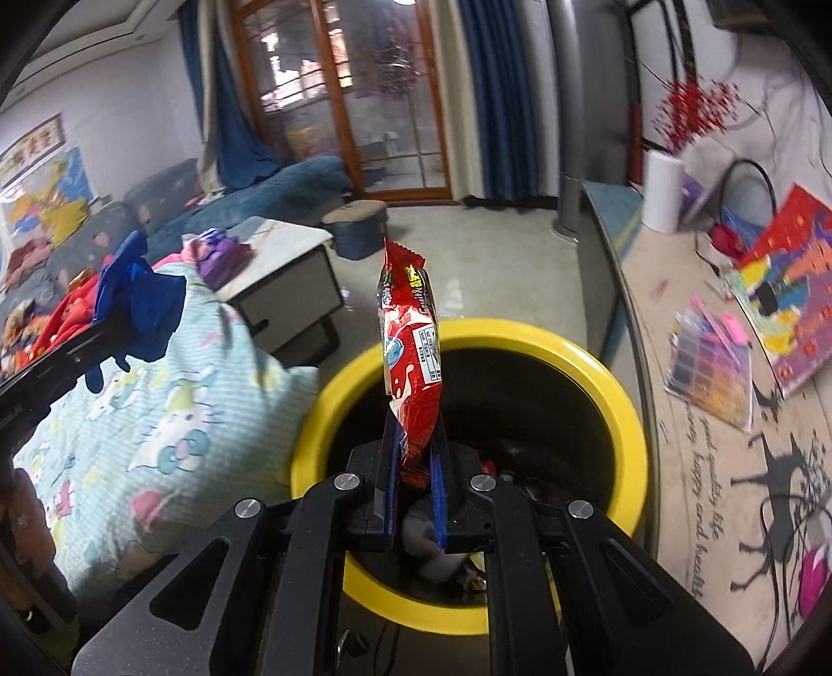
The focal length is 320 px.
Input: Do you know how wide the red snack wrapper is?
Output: 2.2 cm
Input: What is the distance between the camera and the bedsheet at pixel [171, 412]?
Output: 20.3 cm
